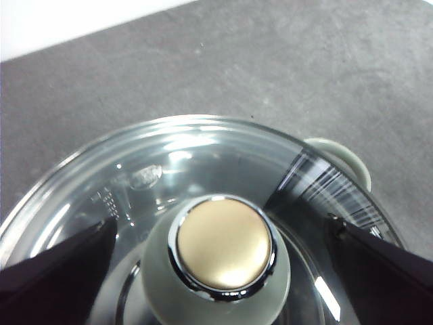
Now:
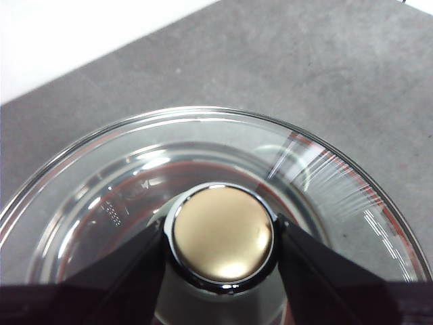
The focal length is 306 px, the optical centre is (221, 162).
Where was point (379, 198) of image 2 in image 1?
moved
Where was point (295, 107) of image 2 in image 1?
[327, 105]
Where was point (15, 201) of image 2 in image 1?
out of view
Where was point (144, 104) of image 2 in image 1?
[156, 83]
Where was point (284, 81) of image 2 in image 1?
[316, 76]
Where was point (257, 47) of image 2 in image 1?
[286, 37]
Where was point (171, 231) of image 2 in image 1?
moved
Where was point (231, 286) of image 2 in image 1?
moved
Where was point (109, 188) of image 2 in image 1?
[123, 167]
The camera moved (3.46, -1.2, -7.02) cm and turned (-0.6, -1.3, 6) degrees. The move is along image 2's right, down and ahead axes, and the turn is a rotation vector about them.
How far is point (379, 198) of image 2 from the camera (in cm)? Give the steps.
Same point in image 1: it moved, so can't triangulate
Depth ~ 18.7 cm
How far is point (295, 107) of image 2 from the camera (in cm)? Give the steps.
Same point in image 1: (327, 105)
Lens distortion: small
Corrected for the turn = (327, 105) rotated by (0.6, 1.3, -6) degrees = (328, 90)
Disparity in x = 328 - 295 = 33 px
Pixels from centre = 328 - 221 = 107 px
Depth = (focal length * move right - pixels from centre * move ahead) / disparity = (306 * 3.46 - 107 * (-7.02)) / 33 = (1058.76 - (-751.14)) / 33 = 1809.9 / 33 = 54.8 cm
